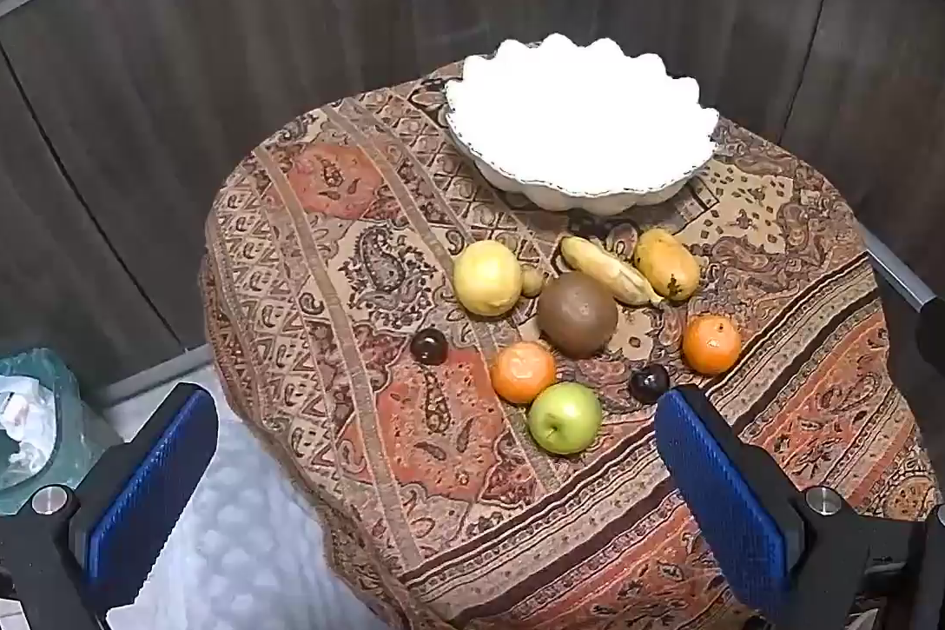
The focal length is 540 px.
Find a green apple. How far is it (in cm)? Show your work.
Pixel: (564, 418)
Edge pixels: (534, 440), (598, 397)
Apparent size = sqrt((598 - 534)**2 + (440 - 397)**2) = 77 px
Physical size ~ 5.0 cm
Distance = focal length * physical size / apparent size = 540 * 5.0 / 77 = 35.1 cm
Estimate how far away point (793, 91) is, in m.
0.542
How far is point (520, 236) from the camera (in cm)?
48.7
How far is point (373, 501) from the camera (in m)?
0.325
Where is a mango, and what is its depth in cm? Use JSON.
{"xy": [667, 262], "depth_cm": 41.0}
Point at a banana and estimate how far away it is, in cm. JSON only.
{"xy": [609, 270], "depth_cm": 42.2}
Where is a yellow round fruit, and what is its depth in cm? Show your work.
Pixel: (485, 277)
Edge pixels: (487, 240), (487, 317)
Apparent size = 317 - 240 = 77 px
Physical size ~ 6.0 cm
Distance = focal length * physical size / apparent size = 540 * 6.0 / 77 = 42.1 cm
